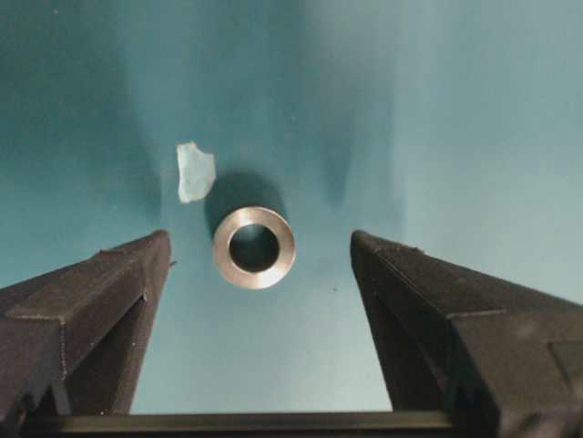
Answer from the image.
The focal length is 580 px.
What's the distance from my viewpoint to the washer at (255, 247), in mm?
I'd say 185 mm.

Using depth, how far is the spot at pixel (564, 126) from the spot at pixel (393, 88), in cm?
About 5.7 cm apart.

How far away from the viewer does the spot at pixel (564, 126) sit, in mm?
Roughly 186 mm from the viewpoint.

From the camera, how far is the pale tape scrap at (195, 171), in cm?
Close to 18.1 cm.

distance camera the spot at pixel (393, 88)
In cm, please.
Maybe 18.0 cm.

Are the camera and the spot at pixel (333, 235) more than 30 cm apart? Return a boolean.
False

